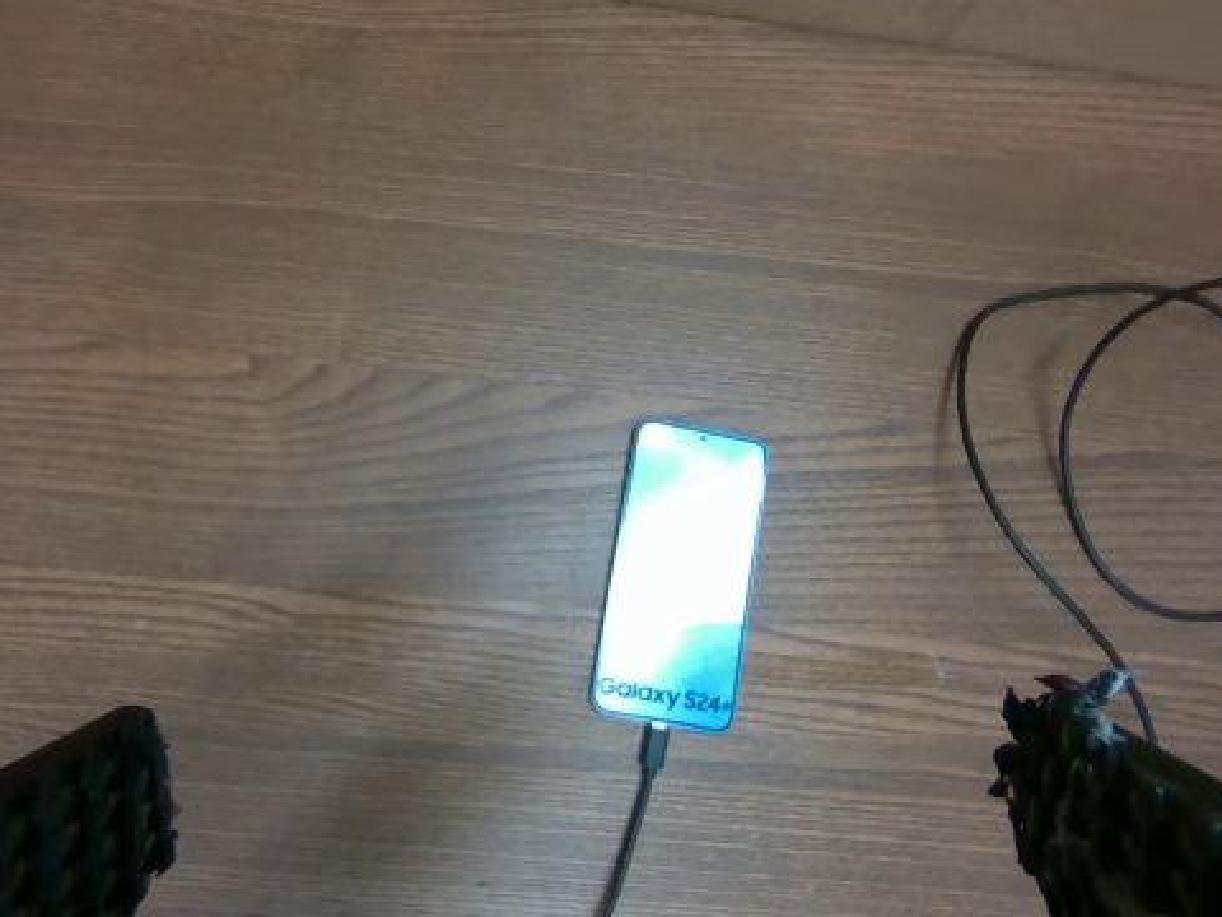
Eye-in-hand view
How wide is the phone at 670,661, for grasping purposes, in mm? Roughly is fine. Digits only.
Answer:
76
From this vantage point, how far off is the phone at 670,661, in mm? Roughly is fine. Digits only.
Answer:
433
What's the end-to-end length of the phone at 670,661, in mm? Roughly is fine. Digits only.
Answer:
156
